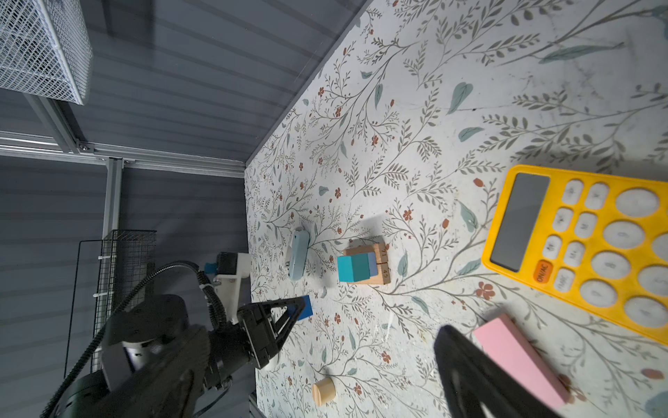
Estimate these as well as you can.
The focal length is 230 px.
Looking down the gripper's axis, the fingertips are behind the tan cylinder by 15.9 cm.
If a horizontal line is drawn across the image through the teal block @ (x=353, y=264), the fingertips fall below it.
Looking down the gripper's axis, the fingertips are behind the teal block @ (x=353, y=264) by 16.4 cm.
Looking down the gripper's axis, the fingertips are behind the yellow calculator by 7.1 cm.
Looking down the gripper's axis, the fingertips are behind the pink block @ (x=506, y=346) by 6.0 cm.
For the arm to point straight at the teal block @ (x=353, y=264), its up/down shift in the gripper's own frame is 10.5 cm down.
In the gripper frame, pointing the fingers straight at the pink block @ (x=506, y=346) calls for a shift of 15.5 cm to the right and 9.8 cm down.
